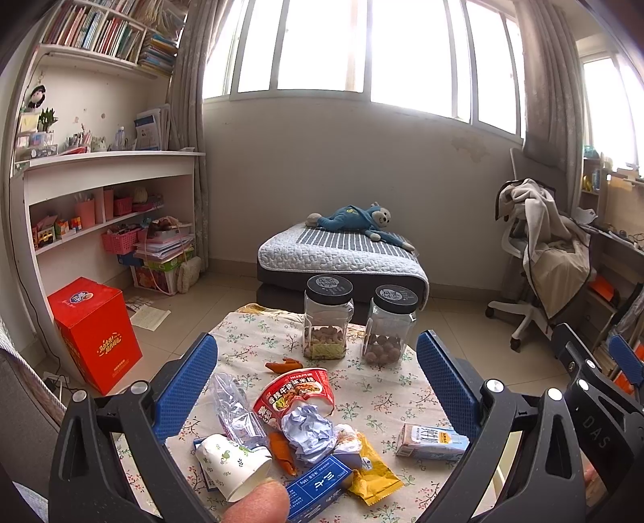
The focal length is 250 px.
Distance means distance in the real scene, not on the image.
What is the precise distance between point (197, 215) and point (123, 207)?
451mm

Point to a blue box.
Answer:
[318, 485]

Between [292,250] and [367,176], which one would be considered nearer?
[292,250]

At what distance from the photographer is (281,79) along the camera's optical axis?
1.089 metres

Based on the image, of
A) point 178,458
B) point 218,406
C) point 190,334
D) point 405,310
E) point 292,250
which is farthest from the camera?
point 190,334

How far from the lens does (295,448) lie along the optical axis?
0.298 meters

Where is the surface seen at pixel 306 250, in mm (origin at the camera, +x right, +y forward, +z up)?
(-36, 803, 53)

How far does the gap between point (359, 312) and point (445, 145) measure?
101.5 centimetres

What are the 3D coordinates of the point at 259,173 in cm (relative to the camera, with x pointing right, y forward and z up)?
(-31.2, 125.6, 50.0)

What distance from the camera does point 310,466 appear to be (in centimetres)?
27.6

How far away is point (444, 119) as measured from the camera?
40.91 inches

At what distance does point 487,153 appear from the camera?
3.468 ft

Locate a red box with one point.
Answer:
(95, 332)

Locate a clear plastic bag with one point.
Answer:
(236, 406)

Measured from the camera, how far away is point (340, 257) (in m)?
0.775

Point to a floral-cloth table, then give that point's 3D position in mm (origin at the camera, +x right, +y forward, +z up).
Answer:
[378,396], at (115, 416, -247)

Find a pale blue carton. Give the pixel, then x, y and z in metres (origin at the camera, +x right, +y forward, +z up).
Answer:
[432,441], at (0.178, 0.282, -0.269)

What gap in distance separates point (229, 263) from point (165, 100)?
110.5 centimetres

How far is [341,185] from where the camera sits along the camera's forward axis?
4.059ft

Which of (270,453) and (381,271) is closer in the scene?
(270,453)

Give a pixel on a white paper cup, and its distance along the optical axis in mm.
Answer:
[232, 465], 212 mm

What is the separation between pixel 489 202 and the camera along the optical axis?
3.788 ft

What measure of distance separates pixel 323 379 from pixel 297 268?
448 millimetres
